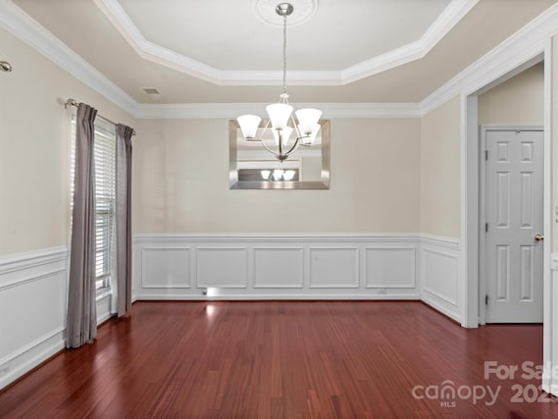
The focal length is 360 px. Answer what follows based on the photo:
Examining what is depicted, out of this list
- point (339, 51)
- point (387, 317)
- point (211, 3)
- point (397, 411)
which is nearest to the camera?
point (397, 411)

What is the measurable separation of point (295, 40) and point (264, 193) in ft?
7.00

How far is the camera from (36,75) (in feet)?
9.27

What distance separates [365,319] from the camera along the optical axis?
13.5 ft

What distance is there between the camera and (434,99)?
14.8 feet

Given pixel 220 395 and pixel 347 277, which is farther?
pixel 347 277

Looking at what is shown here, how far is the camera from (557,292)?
2.54 meters

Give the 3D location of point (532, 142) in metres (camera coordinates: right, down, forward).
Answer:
(2.74, -0.72, 3.89)

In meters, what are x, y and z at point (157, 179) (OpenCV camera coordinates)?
(-1.68, -0.42, 4.87)

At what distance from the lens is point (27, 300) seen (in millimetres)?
2742

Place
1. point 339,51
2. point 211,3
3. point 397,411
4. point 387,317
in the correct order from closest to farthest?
point 397,411, point 211,3, point 339,51, point 387,317

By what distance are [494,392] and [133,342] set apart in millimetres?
3020

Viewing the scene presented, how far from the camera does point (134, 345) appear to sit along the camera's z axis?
3.30 meters

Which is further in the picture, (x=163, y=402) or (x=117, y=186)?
(x=117, y=186)

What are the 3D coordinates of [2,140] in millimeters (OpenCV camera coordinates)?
(-1950, -484, 2465)

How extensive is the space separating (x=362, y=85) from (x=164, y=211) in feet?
9.94

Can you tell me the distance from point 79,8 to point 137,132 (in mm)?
2458

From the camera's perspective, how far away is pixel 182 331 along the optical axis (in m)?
3.70

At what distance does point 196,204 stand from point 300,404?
318 centimetres

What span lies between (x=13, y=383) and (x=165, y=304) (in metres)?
2.20

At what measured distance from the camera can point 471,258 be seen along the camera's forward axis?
12.6 feet

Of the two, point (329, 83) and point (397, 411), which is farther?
point (329, 83)

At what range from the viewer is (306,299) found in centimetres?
491
